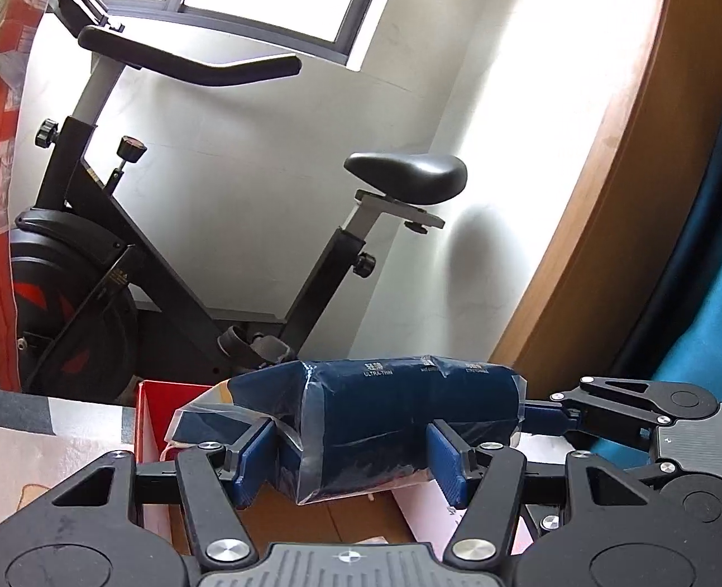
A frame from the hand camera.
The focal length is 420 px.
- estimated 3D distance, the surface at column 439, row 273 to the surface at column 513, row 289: 10.1 in.
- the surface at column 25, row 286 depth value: 24.6 in.
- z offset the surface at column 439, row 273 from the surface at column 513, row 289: 9.2 in.
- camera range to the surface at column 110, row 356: 29.8 in.
